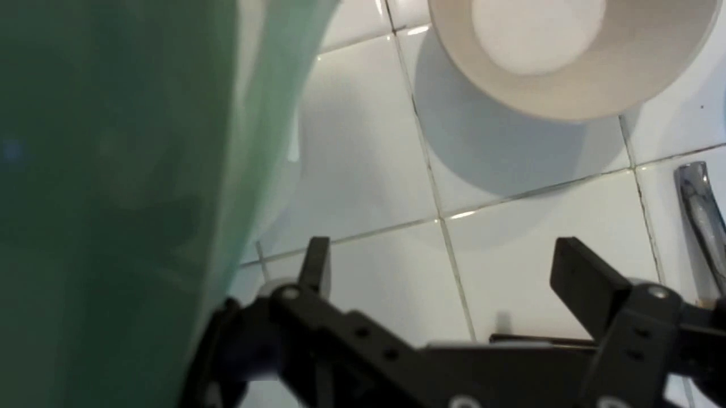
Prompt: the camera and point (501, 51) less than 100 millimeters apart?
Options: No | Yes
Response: No

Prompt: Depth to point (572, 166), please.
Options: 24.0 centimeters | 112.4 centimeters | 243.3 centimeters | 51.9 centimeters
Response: 24.0 centimeters

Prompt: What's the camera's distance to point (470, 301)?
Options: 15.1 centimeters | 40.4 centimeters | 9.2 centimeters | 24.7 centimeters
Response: 24.7 centimeters

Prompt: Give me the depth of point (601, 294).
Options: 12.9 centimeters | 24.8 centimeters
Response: 12.9 centimeters

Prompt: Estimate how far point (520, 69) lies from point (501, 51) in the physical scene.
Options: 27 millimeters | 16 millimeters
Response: 16 millimeters

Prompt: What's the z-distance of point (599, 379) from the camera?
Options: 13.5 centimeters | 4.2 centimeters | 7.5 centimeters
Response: 7.5 centimeters

